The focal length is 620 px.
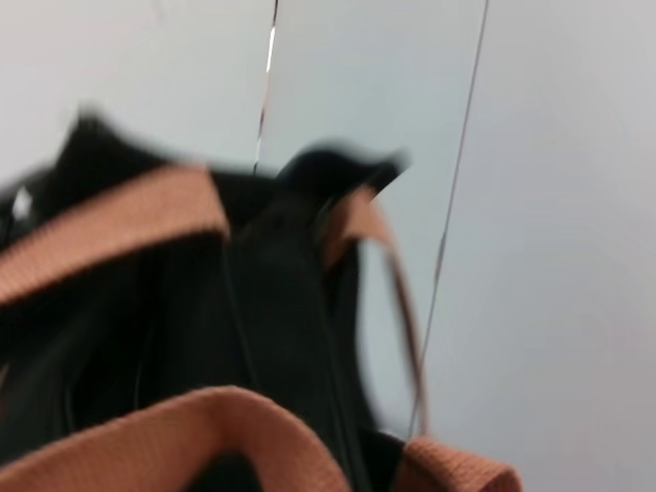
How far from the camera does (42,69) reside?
733mm

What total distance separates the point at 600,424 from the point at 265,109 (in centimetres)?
57.4

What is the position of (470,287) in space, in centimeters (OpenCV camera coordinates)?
(13.2, 3.9, 60.4)

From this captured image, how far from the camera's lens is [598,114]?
0.49 meters

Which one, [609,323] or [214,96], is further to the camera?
[214,96]

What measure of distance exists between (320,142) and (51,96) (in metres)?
0.32

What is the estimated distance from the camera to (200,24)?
2.634ft

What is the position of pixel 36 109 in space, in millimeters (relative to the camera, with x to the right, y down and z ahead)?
(-353, -164, 742)

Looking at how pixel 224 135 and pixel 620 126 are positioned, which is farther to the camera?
pixel 224 135

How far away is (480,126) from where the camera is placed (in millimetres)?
594

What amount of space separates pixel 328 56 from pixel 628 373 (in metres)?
0.50

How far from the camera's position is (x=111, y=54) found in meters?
0.76

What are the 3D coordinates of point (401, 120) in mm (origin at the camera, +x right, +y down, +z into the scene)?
(73, -139, 680)

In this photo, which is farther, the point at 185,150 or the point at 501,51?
the point at 185,150

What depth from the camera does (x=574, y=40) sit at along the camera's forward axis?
1.667 feet

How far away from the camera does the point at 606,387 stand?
50.9cm

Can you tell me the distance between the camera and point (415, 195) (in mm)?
655

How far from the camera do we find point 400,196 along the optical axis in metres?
0.67

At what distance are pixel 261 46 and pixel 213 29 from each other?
0.223 feet

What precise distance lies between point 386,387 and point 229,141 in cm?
39.8

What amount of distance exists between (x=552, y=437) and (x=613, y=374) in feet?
0.29
